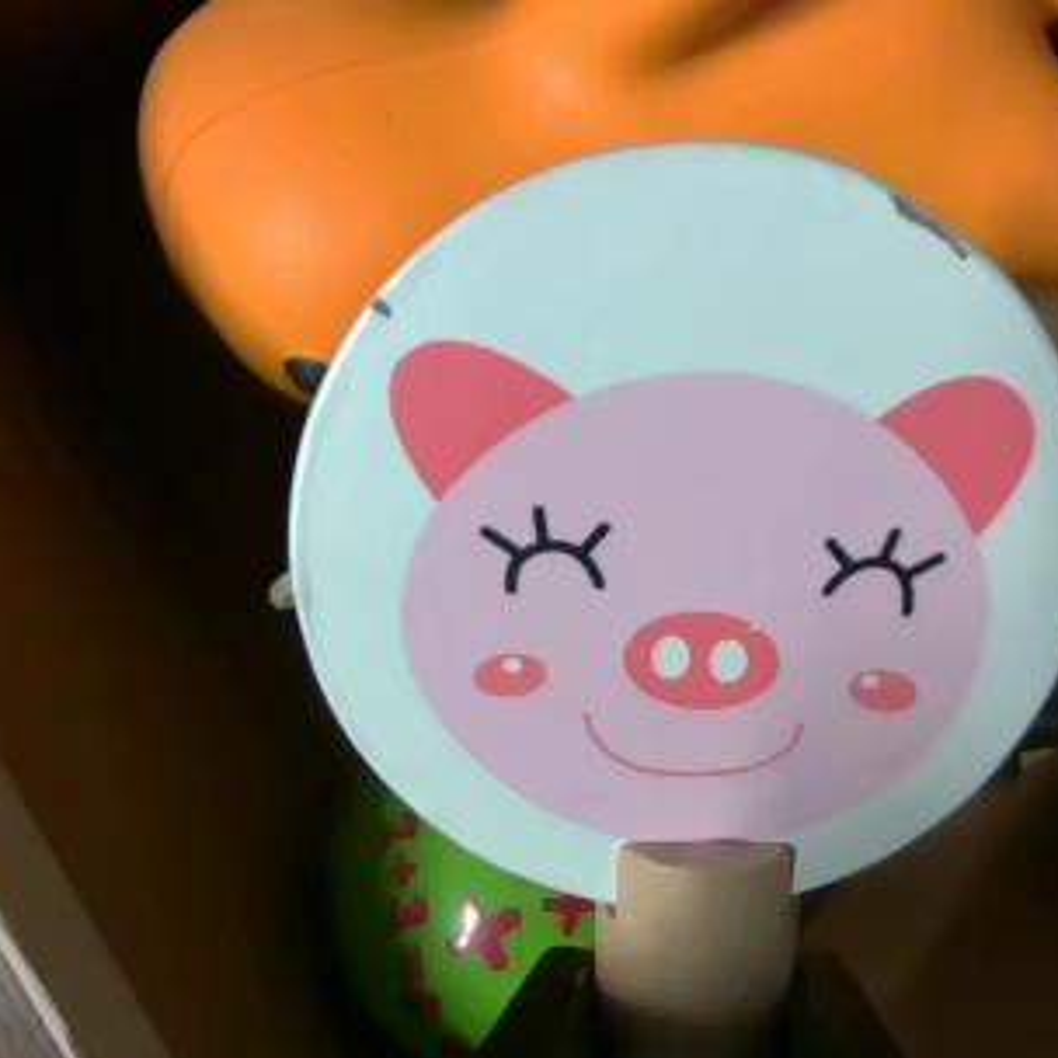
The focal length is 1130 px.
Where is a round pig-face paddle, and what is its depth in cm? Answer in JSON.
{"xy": [697, 488], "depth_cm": 8.0}
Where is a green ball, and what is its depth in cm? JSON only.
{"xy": [450, 924], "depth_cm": 14.6}
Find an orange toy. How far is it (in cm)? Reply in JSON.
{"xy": [349, 116], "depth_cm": 14.3}
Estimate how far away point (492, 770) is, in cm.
8.6
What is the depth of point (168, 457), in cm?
20.8
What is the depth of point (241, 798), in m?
0.176
